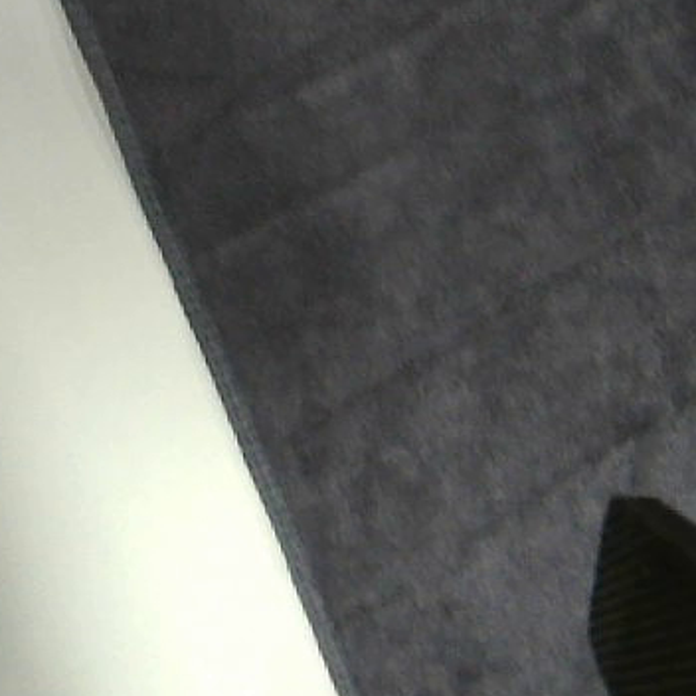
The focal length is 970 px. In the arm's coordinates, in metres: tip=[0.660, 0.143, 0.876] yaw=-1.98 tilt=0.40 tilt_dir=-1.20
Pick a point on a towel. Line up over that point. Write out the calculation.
Towel: at (544, 277)
Going straight down, the gripper lands at: (112, 385)
Error right in the picture ≈ 0.132 m
Error up in the picture ≈ 0.029 m
Picture right, in the arm's axes = (cos(yaw), sin(yaw)) = (cos(-1.98), sin(-1.98)) = (-0.398, -0.917)
Picture up, in the arm's axes = (-sin(yaw), cos(yaw)) = (0.917, -0.398)
Move = error right · picture right + error up · picture up = 0.132 · (-0.398, -0.917) + 0.029 · (0.917, -0.398) = (-0.026, -0.133) m
Target = tip + move = (0.660, 0.143) + (-0.026, -0.133) = (0.634, 0.010) m
Length of the move = √((-0.026)² + (-0.133)²) = 0.136 m
Lined up already (within 0.02 m)? 0.136 ≥ 0.02, so no
